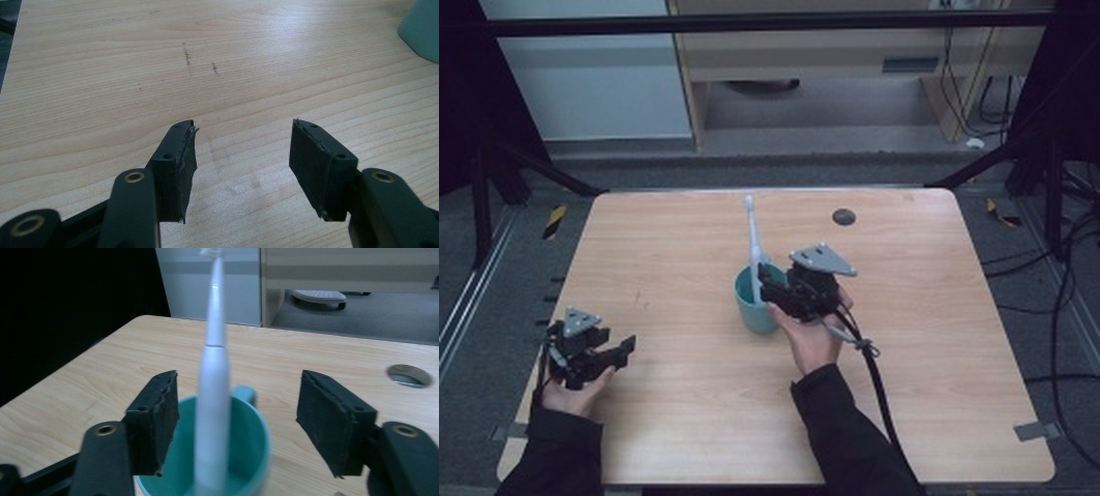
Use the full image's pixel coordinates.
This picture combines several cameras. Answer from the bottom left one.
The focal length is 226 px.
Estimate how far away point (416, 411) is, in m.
0.25
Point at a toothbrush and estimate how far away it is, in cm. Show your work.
Location: (214, 403)
Edges: (200, 371), (229, 372)
Span in pixels = sqrt((229 - 200)^2 + (372 - 371)^2) = 29 px
True span ≈ 2.0 cm
Depth = focal length * true span / span in pixels = 226 * 2.0 / 29 = 15.6 cm
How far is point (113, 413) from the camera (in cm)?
31.4
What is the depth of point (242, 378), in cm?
33.8
